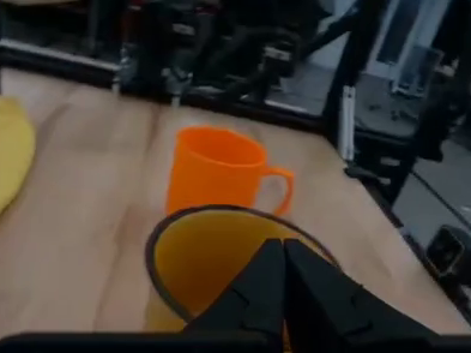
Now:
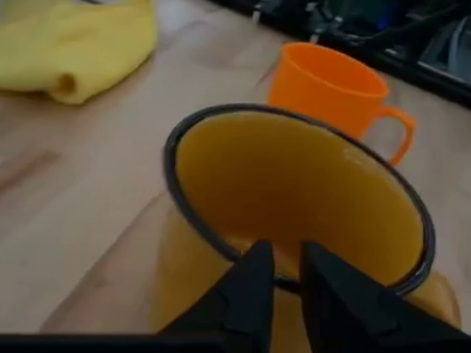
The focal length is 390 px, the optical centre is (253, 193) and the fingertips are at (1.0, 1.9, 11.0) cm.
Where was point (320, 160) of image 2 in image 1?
[250, 238]
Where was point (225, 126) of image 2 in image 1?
[179, 232]
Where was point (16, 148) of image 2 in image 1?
out of view
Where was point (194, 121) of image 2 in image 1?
[157, 235]
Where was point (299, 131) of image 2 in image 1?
[229, 221]
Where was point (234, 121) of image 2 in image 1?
[184, 226]
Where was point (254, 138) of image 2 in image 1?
[196, 236]
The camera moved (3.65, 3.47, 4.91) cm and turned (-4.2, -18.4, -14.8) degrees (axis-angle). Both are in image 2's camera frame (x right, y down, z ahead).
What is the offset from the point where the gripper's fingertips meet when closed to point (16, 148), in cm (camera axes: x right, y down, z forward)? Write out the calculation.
Match in image 1: out of view, so can't triangulate
Depth by eye ≈ 25.9 cm
Right of the camera ≈ -15.9 cm
Down from the camera ≈ -3.0 cm
Offset = (right, down, depth) - fingertips = (-15.9, -3.0, 25.9) - (1.0, 1.9, 11.0) = (-16.9, -4.9, 14.9) cm
Between the fingers? no
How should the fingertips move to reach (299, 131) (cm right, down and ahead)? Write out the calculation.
Match in image 1: (229, 221)
Lens distortion: small
With the camera's turn undone = (229, 221) rotated by (4.2, 18.4, 14.8) degrees = (352, 202)
Shift in y = 202 - 131 = 71 px
Pixels from centre = 202 - 193 = 9 px
Depth = (focal length * move down - pixels from centre * move ahead) / shift = (390 * 3.47 - 9 * 4.91) / 71 = (1353.3 - 44.19) / 71 = 1309.11 / 71 = 18.4 cm
Right of the camera = (x - centre x) * depth / focal length = (299 - 253) * 18.4 / 390 = 2.2 cm
Down from the camera = (y - centre y) * depth / focal length = (131 - 193) * 18.4 / 390 = -2.9 cm
Offset = (right, down, depth) - fingertips = (2.2, -2.9, 18.4) - (1.0, 1.9, 11.0) = (1.2, -4.8, 7.4) cm
Between the fingers? no
